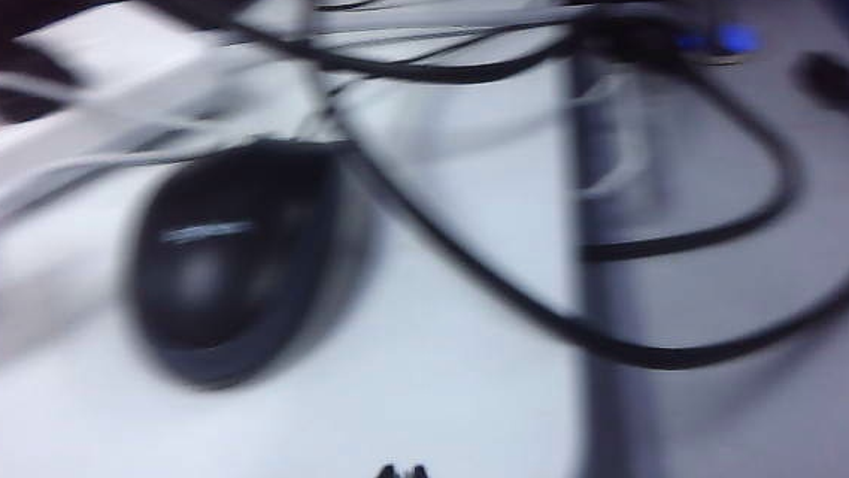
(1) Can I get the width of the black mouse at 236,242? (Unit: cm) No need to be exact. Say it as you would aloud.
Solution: Five centimetres
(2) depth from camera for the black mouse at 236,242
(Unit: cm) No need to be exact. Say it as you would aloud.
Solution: Nineteen centimetres
